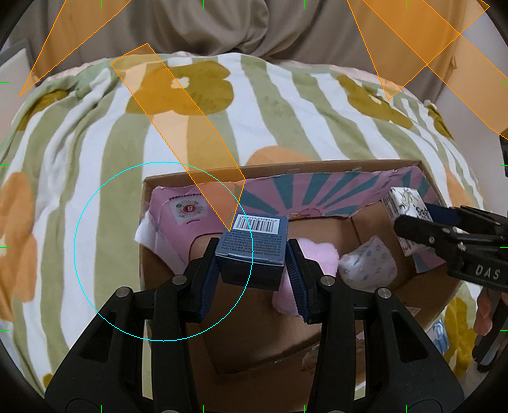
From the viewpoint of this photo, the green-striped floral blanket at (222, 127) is 31.0 cm away.
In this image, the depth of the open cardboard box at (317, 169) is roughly 15.5 cm.
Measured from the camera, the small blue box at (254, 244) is 10.1 cm away.
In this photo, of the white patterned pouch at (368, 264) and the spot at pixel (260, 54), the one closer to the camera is the white patterned pouch at (368, 264).
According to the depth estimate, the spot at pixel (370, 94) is 50.1 cm from the camera.
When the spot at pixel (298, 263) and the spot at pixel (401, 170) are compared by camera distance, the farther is the spot at pixel (401, 170).
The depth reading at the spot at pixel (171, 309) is 5.8 cm.
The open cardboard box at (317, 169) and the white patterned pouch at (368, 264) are 12.1 cm apart.
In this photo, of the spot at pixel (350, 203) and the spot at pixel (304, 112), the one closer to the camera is the spot at pixel (350, 203).
